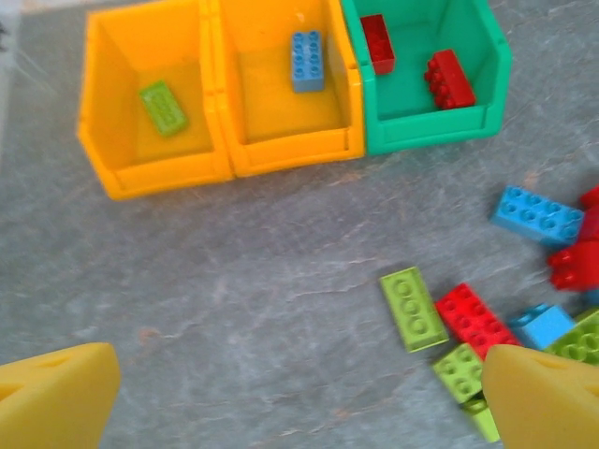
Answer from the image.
- When the wrist drifts left in the image from above the lime green lego at [459, 369], is it going away from or toward the blue brick at [306, 44]?
= toward
- Should a gripper that must stay clear of the lime green lego at [459, 369] avoid moving right from the blue brick at [306, 44], as seen by the camera?
= yes
- To make the centring error on the green brick at [418, 323] worse, should the camera be rotated left or right?
= left
